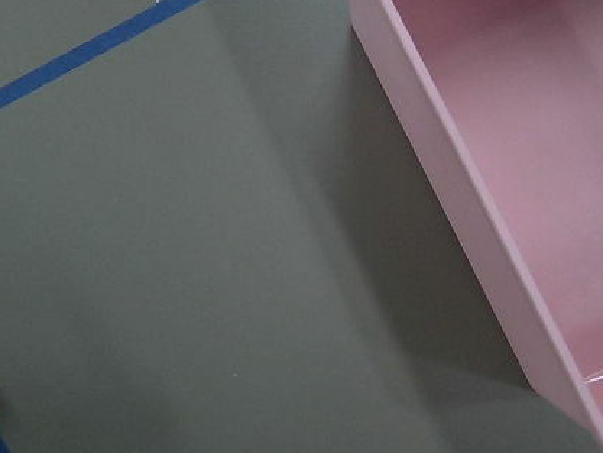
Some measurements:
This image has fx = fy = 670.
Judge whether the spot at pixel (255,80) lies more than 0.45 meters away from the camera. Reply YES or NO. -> NO
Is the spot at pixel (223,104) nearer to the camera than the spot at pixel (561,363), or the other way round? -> The spot at pixel (561,363)
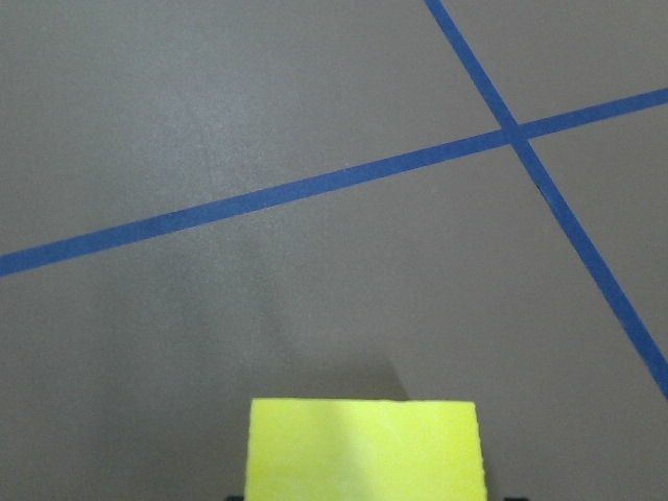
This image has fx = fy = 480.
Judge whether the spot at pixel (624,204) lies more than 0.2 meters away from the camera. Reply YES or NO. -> YES
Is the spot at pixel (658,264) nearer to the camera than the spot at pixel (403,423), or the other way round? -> The spot at pixel (403,423)
